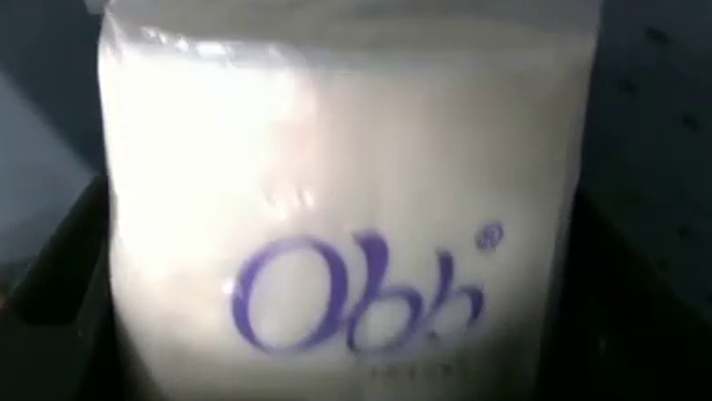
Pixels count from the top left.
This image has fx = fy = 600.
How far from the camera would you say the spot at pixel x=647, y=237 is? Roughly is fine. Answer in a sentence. In camera coordinates, the spot at pixel x=647, y=237 has a depth of 28 cm.
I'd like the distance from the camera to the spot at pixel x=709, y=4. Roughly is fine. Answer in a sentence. The distance between the lens and the spot at pixel x=709, y=4 is 22 cm.
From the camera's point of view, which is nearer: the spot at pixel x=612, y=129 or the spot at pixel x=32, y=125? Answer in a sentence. Of the spot at pixel x=612, y=129 and the spot at pixel x=32, y=125, the lower depth value goes to the spot at pixel x=612, y=129.
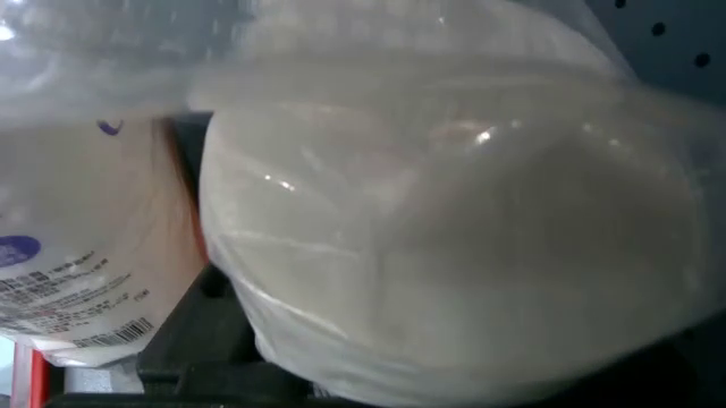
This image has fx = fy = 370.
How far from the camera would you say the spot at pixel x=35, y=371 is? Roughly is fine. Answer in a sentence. In camera coordinates, the spot at pixel x=35, y=371 has a depth of 17 cm.
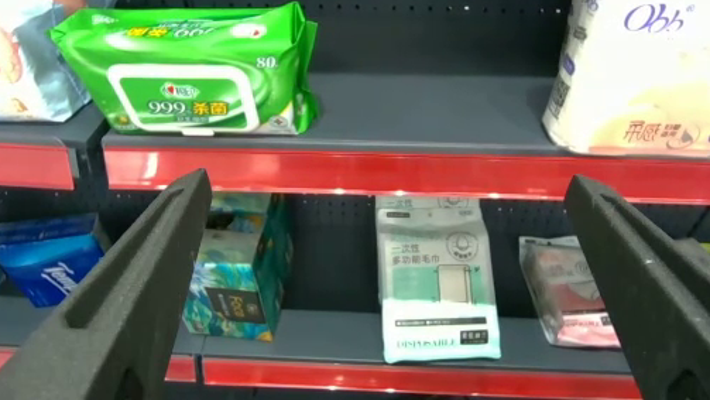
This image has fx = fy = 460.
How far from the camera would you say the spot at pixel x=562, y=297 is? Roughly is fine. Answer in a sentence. In camera coordinates, the spot at pixel x=562, y=297 has a depth of 73 cm.
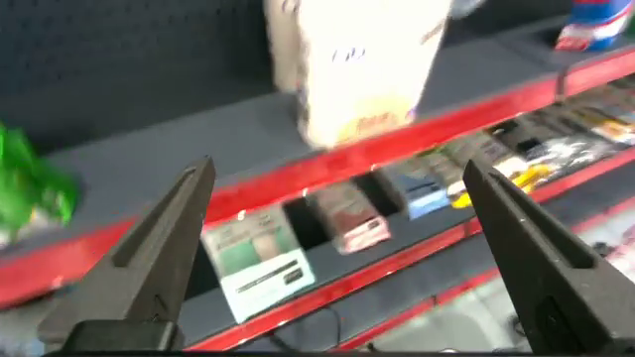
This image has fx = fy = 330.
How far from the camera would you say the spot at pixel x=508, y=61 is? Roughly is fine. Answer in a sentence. In camera coordinates, the spot at pixel x=508, y=61 has a depth of 50 cm.
